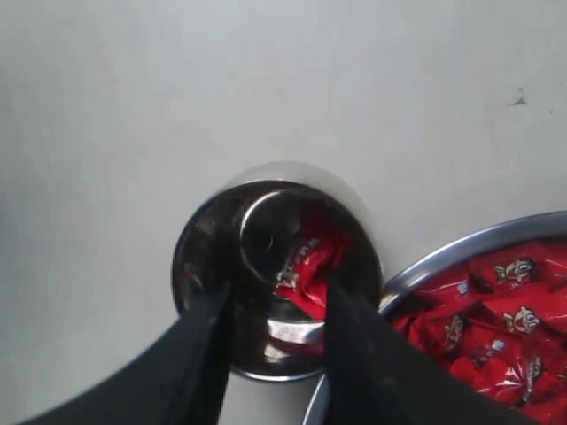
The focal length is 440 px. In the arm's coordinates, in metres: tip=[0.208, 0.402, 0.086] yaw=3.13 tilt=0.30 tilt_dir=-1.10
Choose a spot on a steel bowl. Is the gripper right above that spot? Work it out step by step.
Steel bowl: pixel (542, 226)
Going straight down, the gripper lands at: (300, 253)
Gap right in the image ≈ 0.093 m
Gap up in the image ≈ 0.017 m
Image right, in the arm's axes = (cos(yaw), sin(yaw)) = (cos(3.13), sin(3.13)) = (-1.000, 0.012)
Image up, in the arm's axes = (-sin(yaw), cos(yaw)) = (-0.012, -1.000)
Move = gap right * image right + gap up * image up = 0.093 * (-1.000, 0.012) + 0.017 * (-0.012, -1.000) = (-0.093, -0.016) m
New position = tip + move = (0.208, 0.402) + (-0.093, -0.016) = (0.115, 0.386) m
Distance to move = sqrt((-0.093)^2 + (-0.016)^2) = 0.094 m
Lined up (within 0.02 m)? 0.094 >= 0.02, so no
